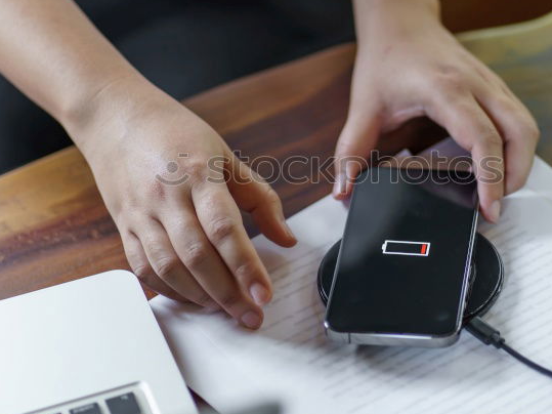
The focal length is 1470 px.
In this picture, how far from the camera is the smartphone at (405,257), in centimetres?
92.2 centimetres
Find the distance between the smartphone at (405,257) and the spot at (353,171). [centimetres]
9.9 centimetres
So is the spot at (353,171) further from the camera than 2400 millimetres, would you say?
no
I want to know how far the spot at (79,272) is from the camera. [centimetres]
94.8 centimetres
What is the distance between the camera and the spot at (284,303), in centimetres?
93.0 centimetres
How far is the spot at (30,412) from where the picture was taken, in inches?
33.2 inches
